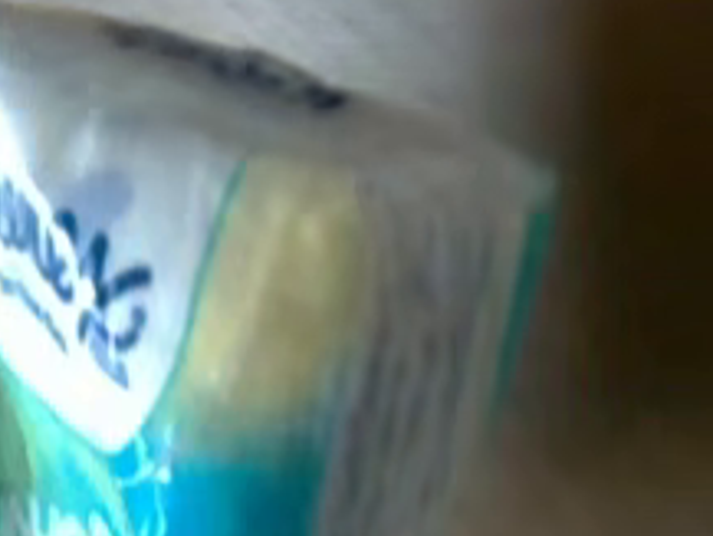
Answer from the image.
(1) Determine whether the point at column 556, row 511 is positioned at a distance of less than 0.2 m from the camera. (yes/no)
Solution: yes
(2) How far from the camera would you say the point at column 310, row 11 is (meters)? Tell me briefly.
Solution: About 0.116 m from the camera.
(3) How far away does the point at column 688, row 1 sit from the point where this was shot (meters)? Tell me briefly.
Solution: Maybe 0.087 m.
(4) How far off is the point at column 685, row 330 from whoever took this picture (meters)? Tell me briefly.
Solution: Looks like 0.094 m.
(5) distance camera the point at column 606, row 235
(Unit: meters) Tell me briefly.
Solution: Maybe 0.097 m.
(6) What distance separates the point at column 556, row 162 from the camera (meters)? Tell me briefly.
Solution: Close to 0.099 m.
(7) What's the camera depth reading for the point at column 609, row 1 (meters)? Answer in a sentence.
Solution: It's roughly 0.092 m from the lens.
